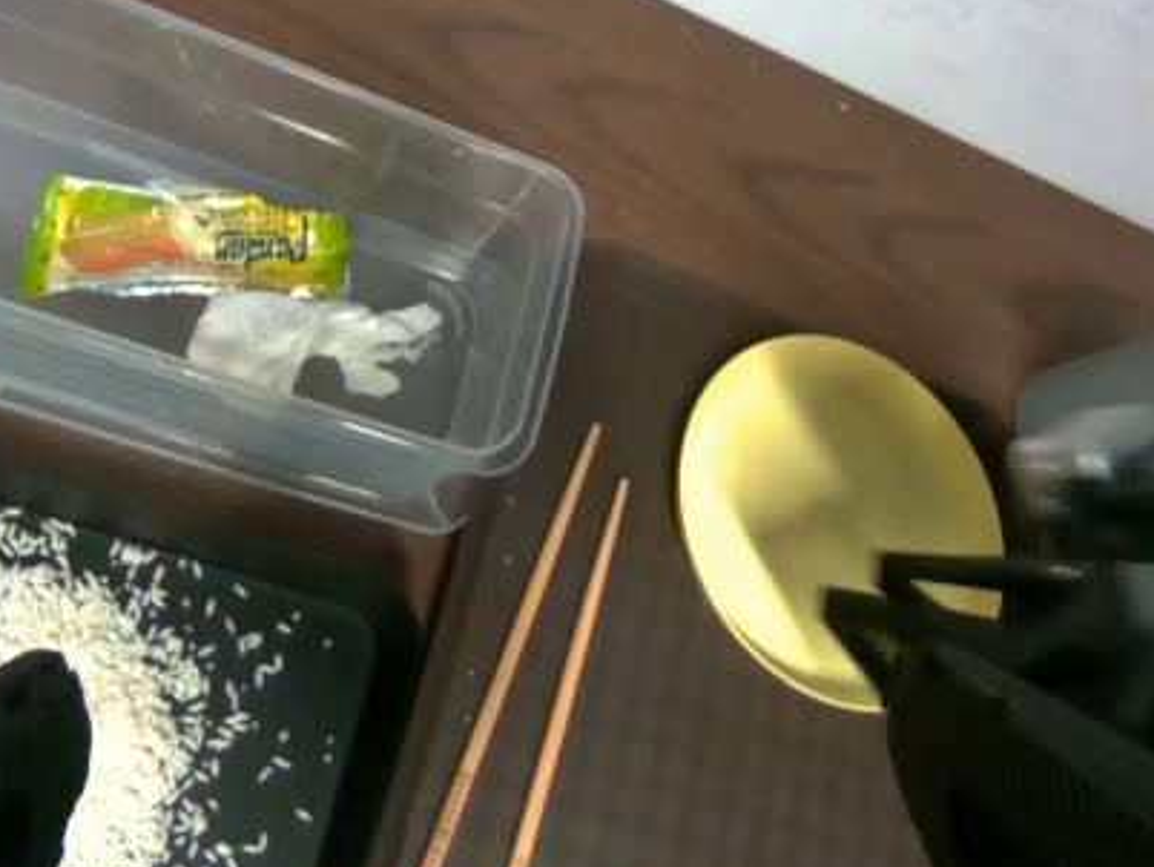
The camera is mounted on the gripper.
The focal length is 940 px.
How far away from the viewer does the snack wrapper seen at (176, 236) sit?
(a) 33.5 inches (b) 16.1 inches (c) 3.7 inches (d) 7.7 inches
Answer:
(b)
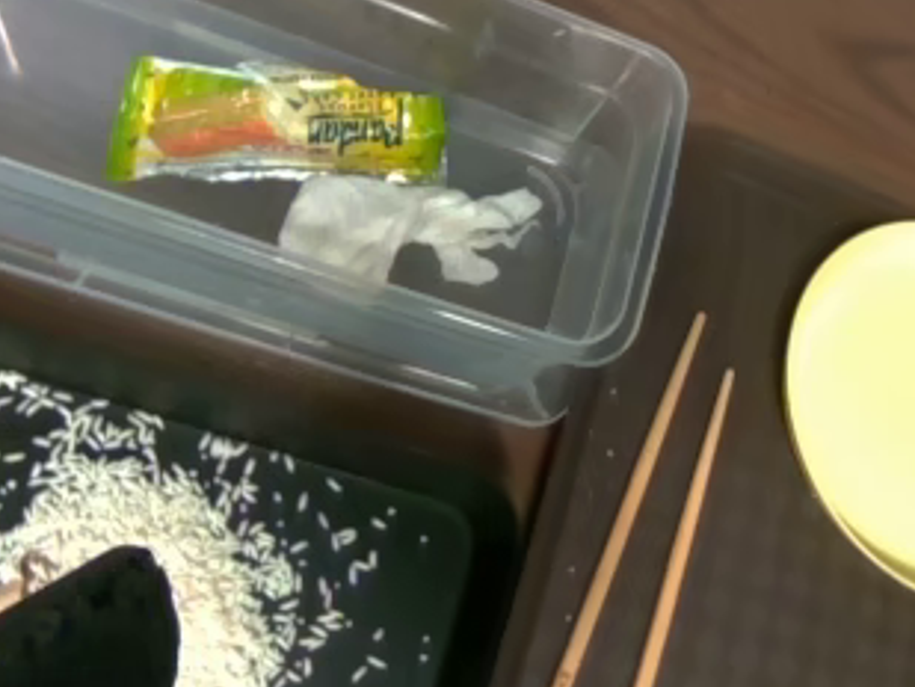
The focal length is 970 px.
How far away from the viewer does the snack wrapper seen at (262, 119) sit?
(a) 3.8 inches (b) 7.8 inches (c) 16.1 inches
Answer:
(c)
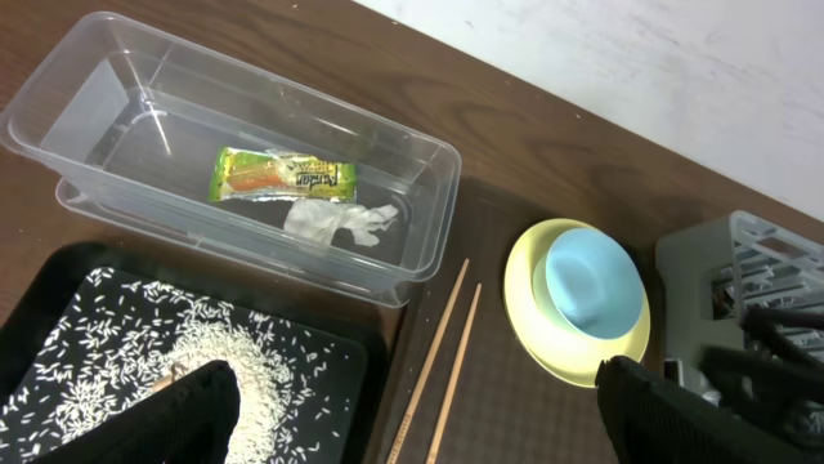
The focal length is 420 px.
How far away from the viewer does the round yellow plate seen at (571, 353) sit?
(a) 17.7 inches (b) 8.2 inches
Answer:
(a)
